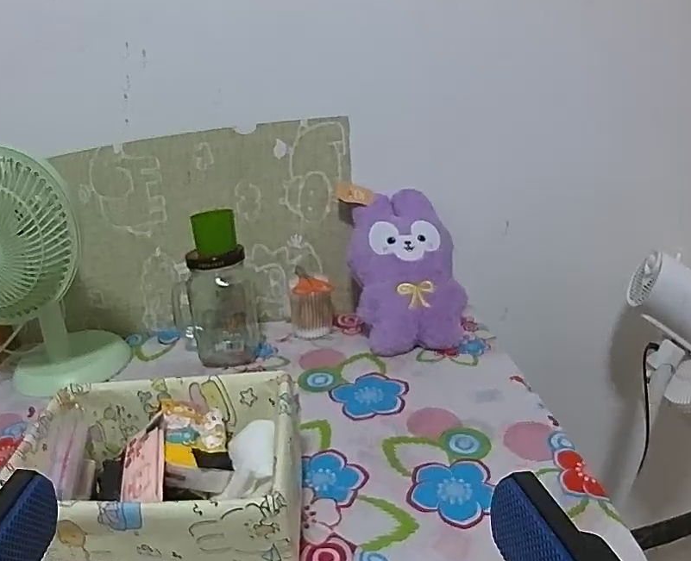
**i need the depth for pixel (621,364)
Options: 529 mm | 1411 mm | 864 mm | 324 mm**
864 mm

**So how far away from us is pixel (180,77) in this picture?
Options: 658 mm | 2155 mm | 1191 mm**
658 mm

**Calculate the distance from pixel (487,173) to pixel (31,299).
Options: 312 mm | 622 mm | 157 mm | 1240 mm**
622 mm

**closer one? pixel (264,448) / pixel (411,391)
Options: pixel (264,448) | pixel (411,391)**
pixel (264,448)

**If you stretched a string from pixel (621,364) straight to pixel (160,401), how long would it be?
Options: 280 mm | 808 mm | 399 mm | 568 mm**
808 mm

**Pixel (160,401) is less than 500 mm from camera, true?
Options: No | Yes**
Yes

